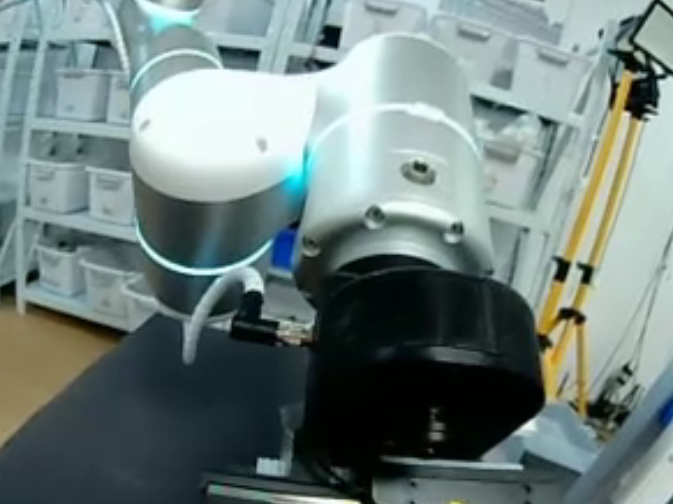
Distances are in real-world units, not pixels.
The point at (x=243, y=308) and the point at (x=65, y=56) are 266.7 cm apart.
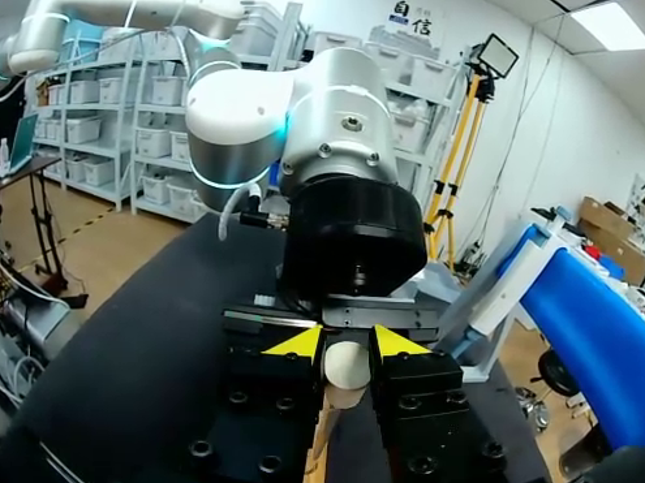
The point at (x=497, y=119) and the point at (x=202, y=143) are 252.7 cm apart.
